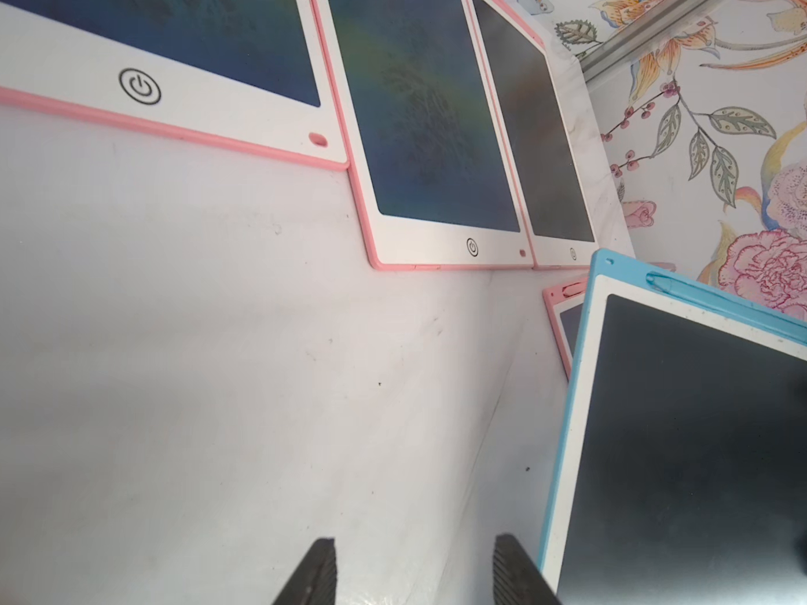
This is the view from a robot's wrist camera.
**Question:** Measure how far the power sign at x=140, y=87 sits above or below the gripper's centerline in the wrist view. (in centimeters)
**Answer:** up: 10.1 centimeters

**Question:** Determine the lateral and vertical displacement of the end effector required to align it with the pink-edged tablet at x=139, y=36 in the tool frame. (in centimeters)
**Answer:** left: 10.5 centimeters and up: 11.7 centimeters

**Question:** what's the side-to-side gap from the fingers to the power sign at x=140, y=87
(in centimeters)
**Answer:** left: 10.2 centimeters

